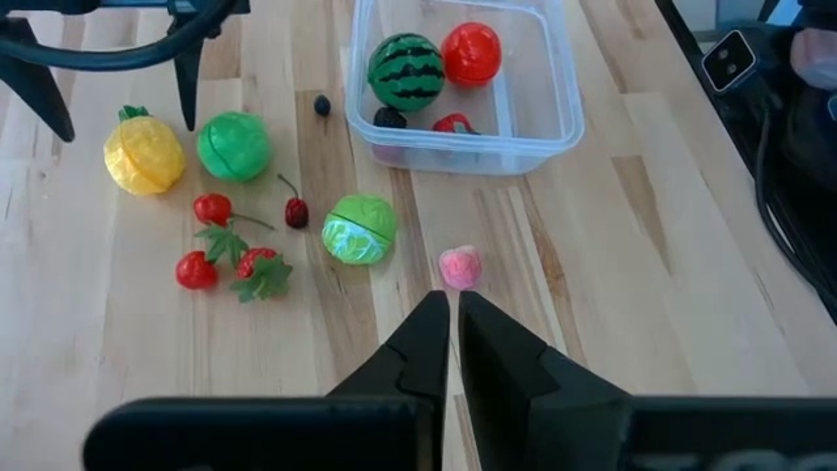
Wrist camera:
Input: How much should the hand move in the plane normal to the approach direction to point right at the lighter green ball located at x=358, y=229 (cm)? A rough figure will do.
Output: Left by 5 centimetres and down by 4 centimetres
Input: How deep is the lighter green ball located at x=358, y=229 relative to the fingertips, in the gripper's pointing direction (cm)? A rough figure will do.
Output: 17 centimetres
